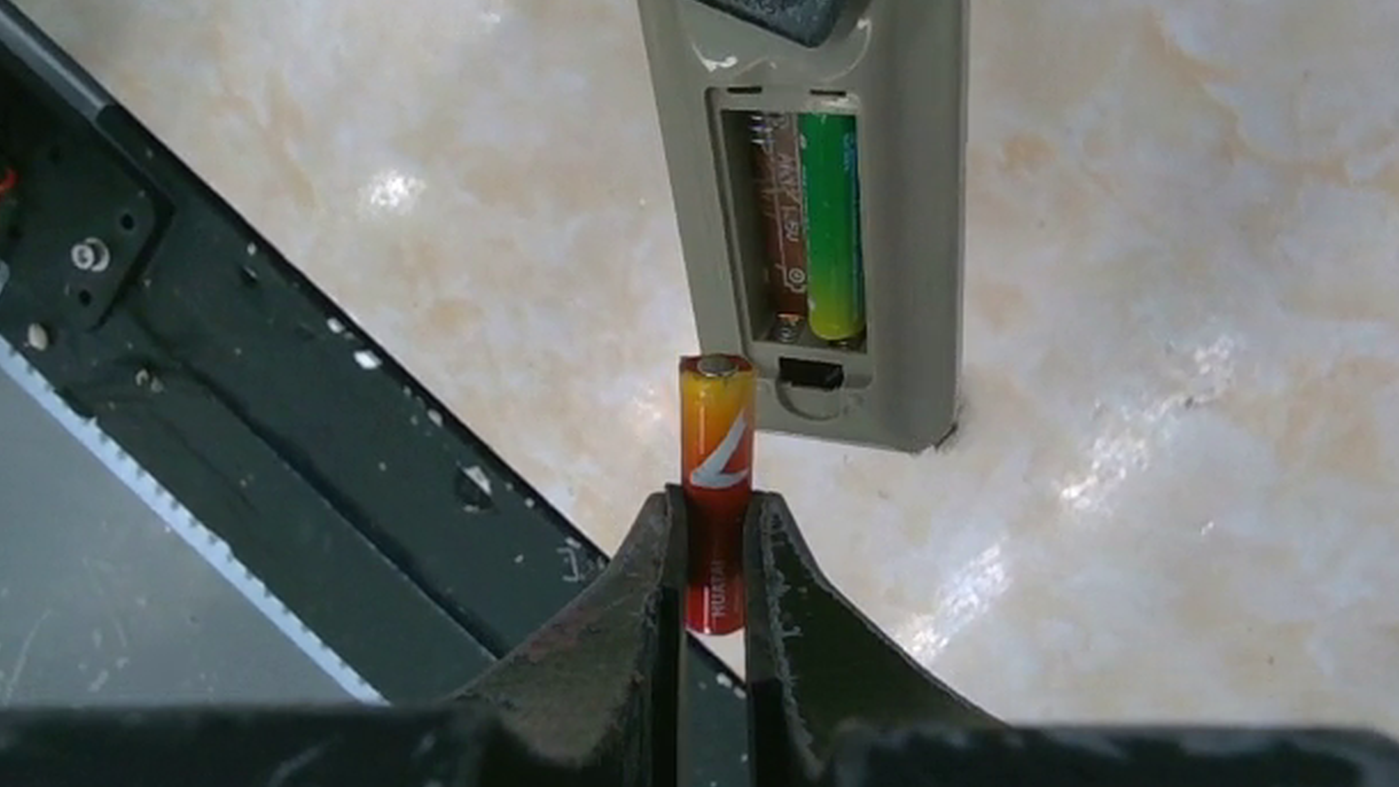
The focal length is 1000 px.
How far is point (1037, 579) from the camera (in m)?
0.34
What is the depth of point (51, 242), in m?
0.40
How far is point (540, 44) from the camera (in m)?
0.34
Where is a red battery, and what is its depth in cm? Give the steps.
Position in the image: (716, 375)
Endpoints: (717, 354), (717, 634)
Size in the image = 634 - 354 = 280 px
Actual size: about 3.9 cm
Distance from the camera = focal length * actual size / size in the image = 1000 * 3.9 / 280 = 13.9 cm
